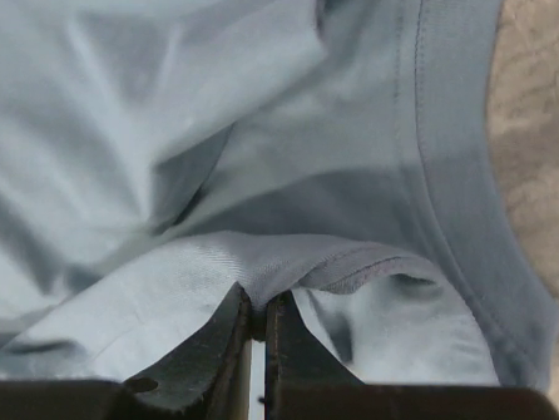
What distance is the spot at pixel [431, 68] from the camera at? About 15.7 cm.
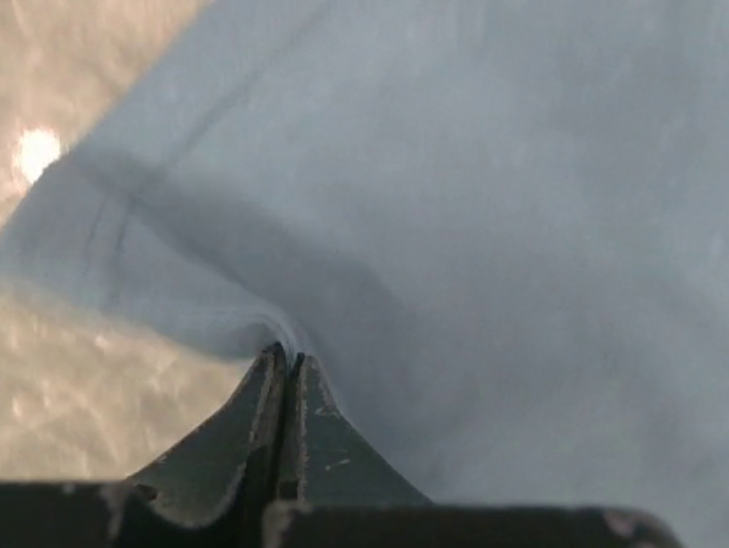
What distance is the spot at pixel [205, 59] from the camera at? About 18.3 cm.
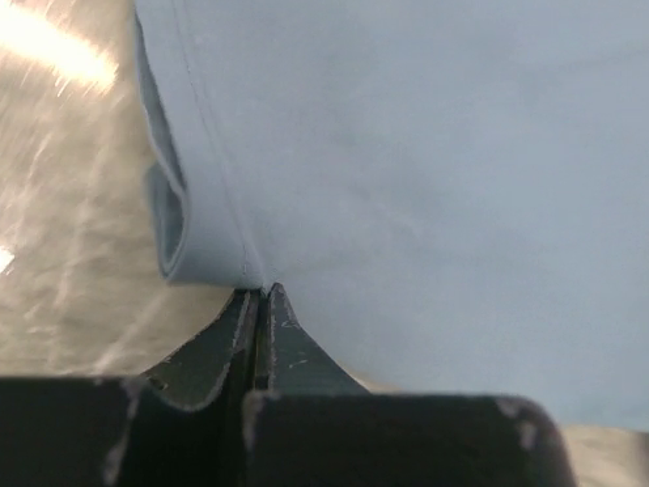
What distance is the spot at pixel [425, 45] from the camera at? About 26.2 cm.
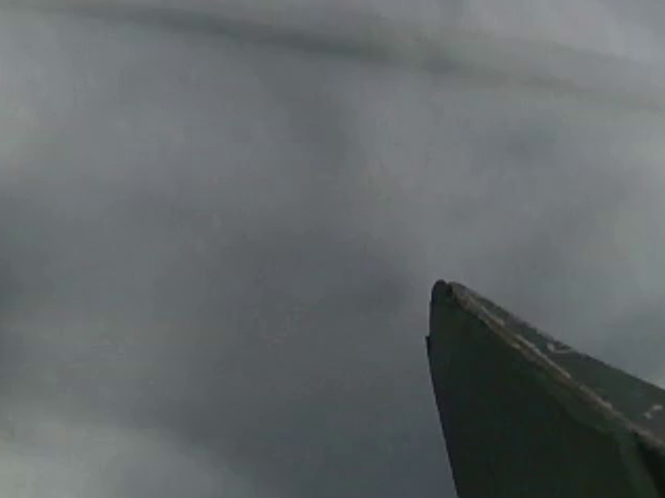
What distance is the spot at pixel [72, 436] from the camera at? About 16.2 cm.
